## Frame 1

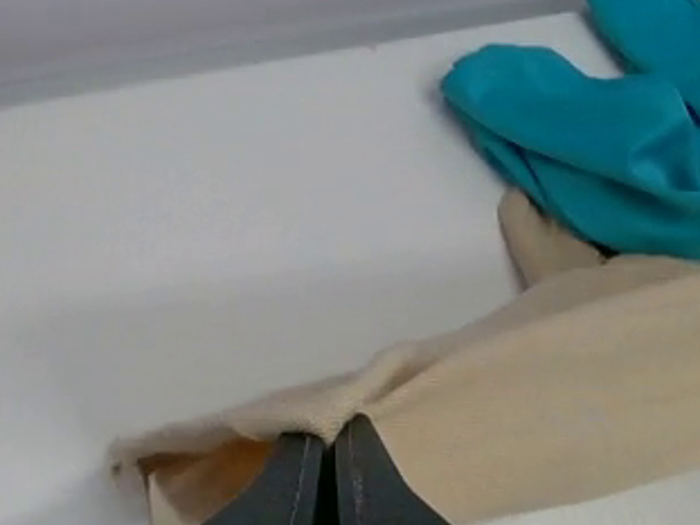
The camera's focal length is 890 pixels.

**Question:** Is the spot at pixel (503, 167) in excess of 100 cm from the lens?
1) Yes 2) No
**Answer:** 2)

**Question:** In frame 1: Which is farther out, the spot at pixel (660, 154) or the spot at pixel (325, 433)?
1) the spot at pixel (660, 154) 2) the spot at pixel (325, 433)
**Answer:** 1)

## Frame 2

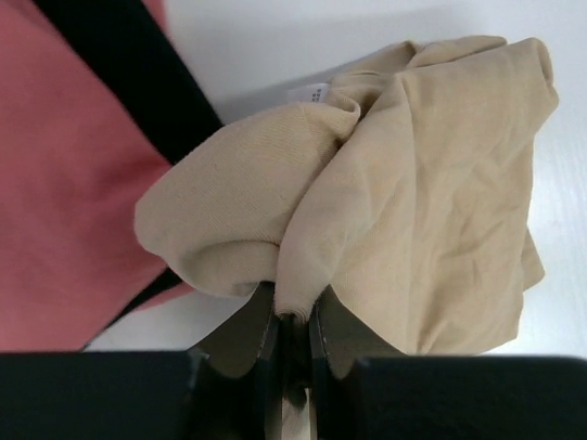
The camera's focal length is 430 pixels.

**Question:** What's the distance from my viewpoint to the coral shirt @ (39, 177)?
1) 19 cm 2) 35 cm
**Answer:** 1)

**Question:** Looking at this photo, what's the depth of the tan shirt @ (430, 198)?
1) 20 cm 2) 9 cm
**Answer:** 1)

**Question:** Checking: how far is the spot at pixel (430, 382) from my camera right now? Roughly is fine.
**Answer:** 3 cm

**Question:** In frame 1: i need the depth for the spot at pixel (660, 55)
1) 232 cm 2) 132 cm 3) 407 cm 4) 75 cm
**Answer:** 4)

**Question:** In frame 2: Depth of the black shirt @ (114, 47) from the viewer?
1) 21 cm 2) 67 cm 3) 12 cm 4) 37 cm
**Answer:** 1)

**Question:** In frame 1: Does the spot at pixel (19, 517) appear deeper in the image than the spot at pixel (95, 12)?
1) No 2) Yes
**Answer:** 1)

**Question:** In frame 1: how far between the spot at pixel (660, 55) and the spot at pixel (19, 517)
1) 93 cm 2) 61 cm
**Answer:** 2)

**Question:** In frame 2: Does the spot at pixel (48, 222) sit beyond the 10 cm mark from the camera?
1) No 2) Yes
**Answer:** 2)

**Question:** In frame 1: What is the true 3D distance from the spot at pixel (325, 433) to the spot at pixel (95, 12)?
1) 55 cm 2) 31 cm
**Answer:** 1)

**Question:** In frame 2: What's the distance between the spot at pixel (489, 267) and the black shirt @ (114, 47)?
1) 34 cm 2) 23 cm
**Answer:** 2)

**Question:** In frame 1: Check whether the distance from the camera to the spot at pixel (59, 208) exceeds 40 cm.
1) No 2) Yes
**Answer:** 2)

